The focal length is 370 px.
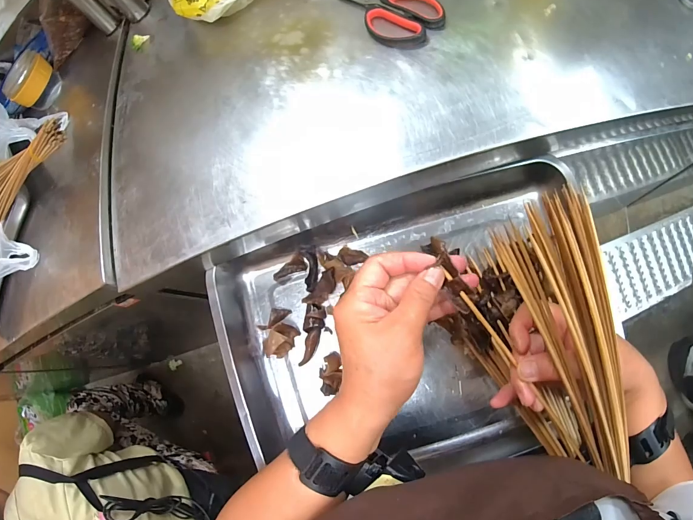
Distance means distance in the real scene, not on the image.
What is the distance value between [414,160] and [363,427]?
8.09 inches

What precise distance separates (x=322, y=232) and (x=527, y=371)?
25.6cm

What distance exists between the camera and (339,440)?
9.41 inches

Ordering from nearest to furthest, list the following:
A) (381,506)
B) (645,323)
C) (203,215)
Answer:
(381,506)
(203,215)
(645,323)

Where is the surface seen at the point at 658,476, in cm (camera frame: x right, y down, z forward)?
(27.4, 19.8, 20.2)

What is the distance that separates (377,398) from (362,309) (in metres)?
0.061

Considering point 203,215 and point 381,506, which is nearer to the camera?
point 381,506

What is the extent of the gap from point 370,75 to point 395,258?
174mm

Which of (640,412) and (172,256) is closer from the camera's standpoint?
(640,412)

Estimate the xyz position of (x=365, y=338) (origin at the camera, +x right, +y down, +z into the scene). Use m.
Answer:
(0.012, 0.051, 0.236)

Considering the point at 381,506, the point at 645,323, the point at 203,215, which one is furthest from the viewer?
the point at 645,323

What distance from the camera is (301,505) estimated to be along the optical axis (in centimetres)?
23.6

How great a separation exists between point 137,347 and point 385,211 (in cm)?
102.8

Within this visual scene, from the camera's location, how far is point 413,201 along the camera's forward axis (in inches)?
15.23

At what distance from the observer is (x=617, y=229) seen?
3.130ft

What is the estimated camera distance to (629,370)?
0.697 ft

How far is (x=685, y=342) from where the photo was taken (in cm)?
82.4

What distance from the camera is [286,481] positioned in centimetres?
24.5

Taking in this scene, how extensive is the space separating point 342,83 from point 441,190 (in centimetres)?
15.3

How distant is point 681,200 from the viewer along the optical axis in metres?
0.892

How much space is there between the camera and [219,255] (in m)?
0.372

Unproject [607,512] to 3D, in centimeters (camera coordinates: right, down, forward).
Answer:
(15.7, 15.9, 14.8)
